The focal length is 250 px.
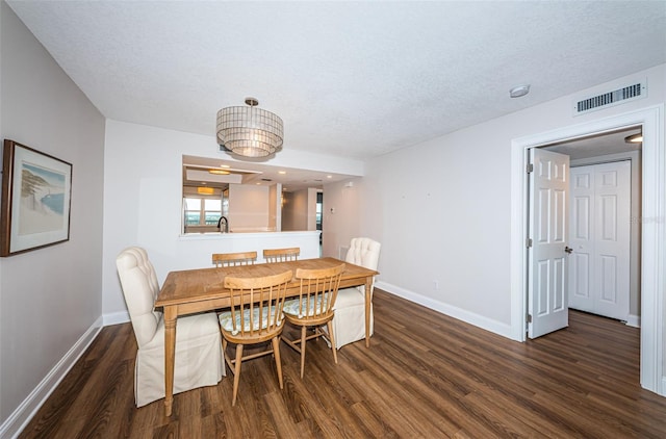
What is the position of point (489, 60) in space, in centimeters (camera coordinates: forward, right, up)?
(191, 118, 120)

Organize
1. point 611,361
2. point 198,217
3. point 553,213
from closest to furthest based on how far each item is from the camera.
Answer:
point 611,361, point 553,213, point 198,217

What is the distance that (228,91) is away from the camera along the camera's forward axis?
237 cm

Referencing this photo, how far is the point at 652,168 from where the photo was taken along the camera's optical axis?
1950 millimetres

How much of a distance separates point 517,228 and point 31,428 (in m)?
4.30

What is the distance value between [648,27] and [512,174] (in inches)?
56.4

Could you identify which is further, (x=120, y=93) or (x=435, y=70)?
(x=120, y=93)

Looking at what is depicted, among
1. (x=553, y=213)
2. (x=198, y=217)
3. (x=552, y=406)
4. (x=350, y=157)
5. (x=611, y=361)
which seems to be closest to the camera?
(x=552, y=406)

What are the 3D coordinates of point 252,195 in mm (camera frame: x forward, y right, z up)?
(7391, -2352, 713)

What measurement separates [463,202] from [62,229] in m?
4.17

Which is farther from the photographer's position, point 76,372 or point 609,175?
point 609,175

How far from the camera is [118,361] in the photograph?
236cm

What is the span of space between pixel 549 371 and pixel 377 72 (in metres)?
2.99

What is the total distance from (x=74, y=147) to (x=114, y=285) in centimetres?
172

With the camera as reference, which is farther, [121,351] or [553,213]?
[553,213]

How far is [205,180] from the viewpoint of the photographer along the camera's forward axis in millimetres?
6367

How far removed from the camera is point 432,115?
2.95 meters

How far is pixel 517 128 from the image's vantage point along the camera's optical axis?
2.80 meters

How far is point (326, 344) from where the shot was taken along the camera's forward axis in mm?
2691

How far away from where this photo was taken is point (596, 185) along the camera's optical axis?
3.67m

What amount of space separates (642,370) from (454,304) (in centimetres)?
165

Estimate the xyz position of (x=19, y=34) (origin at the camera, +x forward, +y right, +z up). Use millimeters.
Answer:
(1561, -1932, 1137)

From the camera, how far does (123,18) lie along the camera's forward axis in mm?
1515
